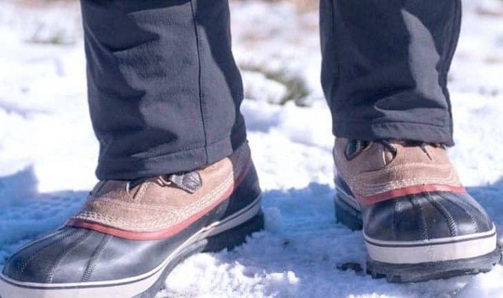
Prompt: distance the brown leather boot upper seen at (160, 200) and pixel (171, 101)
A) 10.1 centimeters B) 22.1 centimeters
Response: A)

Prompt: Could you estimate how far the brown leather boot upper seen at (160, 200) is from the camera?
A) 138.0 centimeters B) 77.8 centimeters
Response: A)

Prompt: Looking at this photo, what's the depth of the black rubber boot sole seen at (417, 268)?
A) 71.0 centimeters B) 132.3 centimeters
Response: B)

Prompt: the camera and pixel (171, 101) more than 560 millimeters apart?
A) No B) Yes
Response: B)

